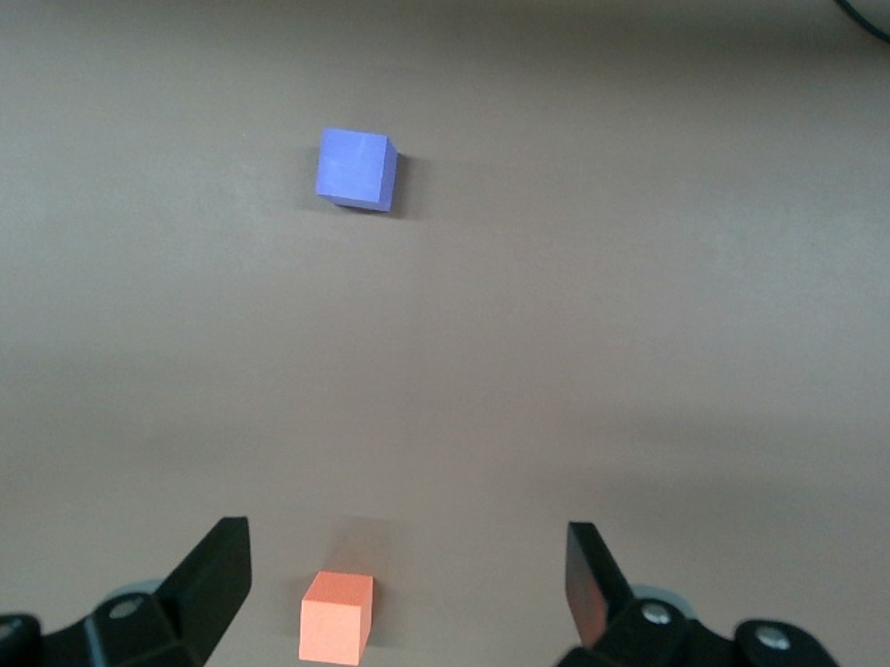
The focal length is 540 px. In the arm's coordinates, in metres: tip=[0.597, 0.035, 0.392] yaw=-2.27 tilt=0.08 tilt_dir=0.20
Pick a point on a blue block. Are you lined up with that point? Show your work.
Blue block: at (356, 160)
Spot straight below the gripper: (459, 369)
Gap right in the image ≈ -0.088 m
Gap up in the image ≈ 0.196 m
Image right, in the arm's axes = (cos(yaw), sin(yaw)) = (cos(-2.27), sin(-2.27)) = (-0.644, -0.765)
Image up, in the arm's axes = (-sin(yaw), cos(yaw)) = (0.765, -0.644)
Move = gap right * image right + gap up * image up = -0.088 * (-0.644, -0.765) + 0.196 * (0.765, -0.644) = (0.207, -0.059) m
Goal = tip + move = (0.597, 0.035) + (0.207, -0.059) = (0.804, -0.024) m
Distance to move = sqrt(0.207^2 + (-0.059)^2) = 0.215 m
Lined up (within 0.02 m)? 0.215 >= 0.02, so no
